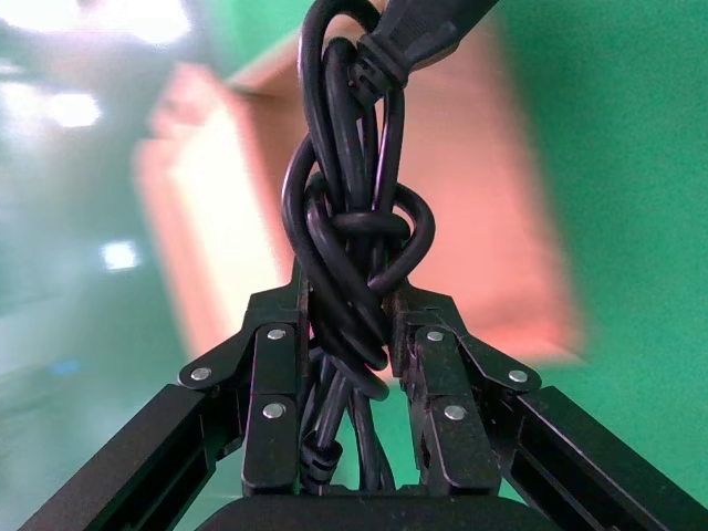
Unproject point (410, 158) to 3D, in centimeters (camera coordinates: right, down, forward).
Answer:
(3.7, -7.0, 32.0)

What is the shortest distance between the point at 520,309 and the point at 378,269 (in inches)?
6.98

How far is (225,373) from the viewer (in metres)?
0.108

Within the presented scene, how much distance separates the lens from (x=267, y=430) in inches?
3.55

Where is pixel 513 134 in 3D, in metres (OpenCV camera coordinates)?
(0.093, -0.077, 0.289)

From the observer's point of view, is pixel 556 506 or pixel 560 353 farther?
pixel 560 353

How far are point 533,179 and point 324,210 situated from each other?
0.186 meters

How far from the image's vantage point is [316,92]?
0.137 m

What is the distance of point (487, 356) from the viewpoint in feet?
0.400

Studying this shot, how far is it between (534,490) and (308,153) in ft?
0.344

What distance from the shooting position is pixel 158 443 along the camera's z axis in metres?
0.087

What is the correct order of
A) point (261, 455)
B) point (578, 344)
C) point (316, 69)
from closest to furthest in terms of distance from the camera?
point (261, 455) < point (316, 69) < point (578, 344)

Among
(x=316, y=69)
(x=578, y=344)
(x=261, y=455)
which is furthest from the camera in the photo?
(x=578, y=344)

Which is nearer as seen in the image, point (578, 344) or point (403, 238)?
point (403, 238)

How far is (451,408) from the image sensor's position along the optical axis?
100mm

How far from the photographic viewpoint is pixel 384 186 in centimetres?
14.5

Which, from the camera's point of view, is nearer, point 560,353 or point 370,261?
point 370,261

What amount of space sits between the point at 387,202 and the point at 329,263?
2.6 cm

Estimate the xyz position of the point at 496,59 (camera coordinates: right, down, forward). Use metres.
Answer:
(0.082, -0.121, 0.288)

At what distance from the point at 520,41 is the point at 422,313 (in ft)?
0.700

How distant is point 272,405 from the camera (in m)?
0.096

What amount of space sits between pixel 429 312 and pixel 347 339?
25 millimetres

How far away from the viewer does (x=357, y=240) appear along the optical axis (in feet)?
0.478
